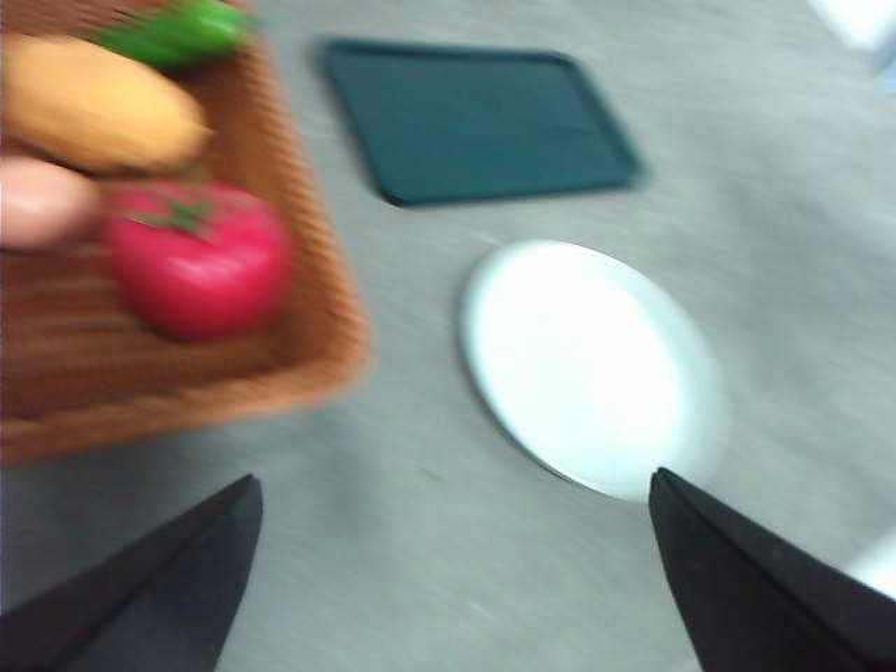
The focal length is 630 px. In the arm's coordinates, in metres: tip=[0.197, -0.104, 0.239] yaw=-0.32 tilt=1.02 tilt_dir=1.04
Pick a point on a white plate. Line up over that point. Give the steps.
White plate: at (588, 364)
Where the gripper would land: (308, 668)
Error right in the image ~ 0.164 m
Error up in the image ~ 0.193 m
Image right, in the arm's axes = (cos(yaw), sin(yaw)) = (cos(-0.32), sin(-0.32)) = (0.949, -0.315)
Image up, in the arm's axes = (-sin(yaw), cos(yaw)) = (0.315, 0.949)
Move = error right * image right + error up * image up = 0.164 * (0.949, -0.315) + 0.193 * (0.315, 0.949) = (0.216, 0.131) m
Goal = tip + move = (0.197, -0.104) + (0.216, 0.131) = (0.413, 0.027) m
Length of the move = sqrt(0.216**2 + 0.131**2) = 0.253 m
Already lined up (within 0.02 m)? 0.253 >= 0.02, so no
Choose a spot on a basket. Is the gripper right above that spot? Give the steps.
Basket: at (338, 329)
Where the gripper would land: (308, 668)
Error right in the image ~ -0.014 m, ignoring height (the point only appears right of the landing spot because of the viewpoint)
Error up in the image ~ 0.141 m
Image right, in the arm's axes = (cos(yaw), sin(yaw)) = (cos(-0.32), sin(-0.32)) = (0.949, -0.315)
Image up, in the arm's axes = (-sin(yaw), cos(yaw)) = (0.315, 0.949)
Move = error right * image right + error up * image up = -0.014 * (0.949, -0.315) + 0.141 * (0.315, 0.949) = (0.031, 0.138) m
Goal = tip + move = (0.197, -0.104) + (0.031, 0.138) = (0.228, 0.034) m
Length of the move = sqrt(0.031**2 + 0.138**2) = 0.141 m
Lined up (within 0.02 m)? 0.141 >= 0.02, so no
